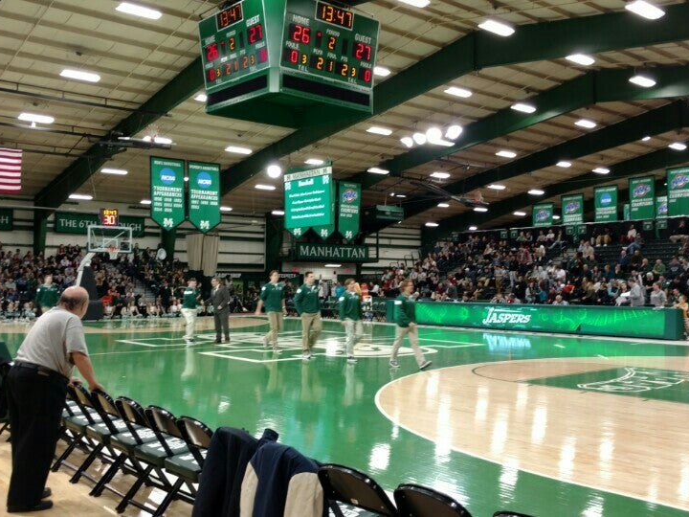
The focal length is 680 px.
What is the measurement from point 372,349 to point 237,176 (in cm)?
1450

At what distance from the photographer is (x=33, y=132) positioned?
23.6m

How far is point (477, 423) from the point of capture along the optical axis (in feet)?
25.7

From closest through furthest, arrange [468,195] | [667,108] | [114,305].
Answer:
[667,108]
[114,305]
[468,195]

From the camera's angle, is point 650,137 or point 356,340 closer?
point 356,340

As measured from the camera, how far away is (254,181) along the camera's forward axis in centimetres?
3140

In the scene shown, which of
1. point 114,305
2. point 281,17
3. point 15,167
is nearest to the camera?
point 281,17

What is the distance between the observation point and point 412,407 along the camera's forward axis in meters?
8.85

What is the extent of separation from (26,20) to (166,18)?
3.21 meters

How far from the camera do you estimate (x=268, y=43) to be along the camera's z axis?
9097 millimetres

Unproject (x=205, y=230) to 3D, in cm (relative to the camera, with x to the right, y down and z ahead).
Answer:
(-440, -89, 2145)

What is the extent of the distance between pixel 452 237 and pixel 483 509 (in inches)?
1366

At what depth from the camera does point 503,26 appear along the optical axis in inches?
612

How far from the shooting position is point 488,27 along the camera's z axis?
15555 mm

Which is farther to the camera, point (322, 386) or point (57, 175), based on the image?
point (57, 175)

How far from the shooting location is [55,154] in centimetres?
2443

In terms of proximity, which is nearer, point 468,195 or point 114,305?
point 114,305

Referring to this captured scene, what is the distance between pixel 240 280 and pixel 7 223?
12288 millimetres

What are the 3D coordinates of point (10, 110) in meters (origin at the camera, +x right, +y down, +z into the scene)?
(-10.50, -4.64, 21.42)

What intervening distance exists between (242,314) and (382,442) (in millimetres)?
27236

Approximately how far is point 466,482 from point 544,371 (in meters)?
7.58

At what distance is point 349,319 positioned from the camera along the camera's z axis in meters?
13.8

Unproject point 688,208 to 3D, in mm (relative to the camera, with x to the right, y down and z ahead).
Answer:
(12258, -1789, 23872)
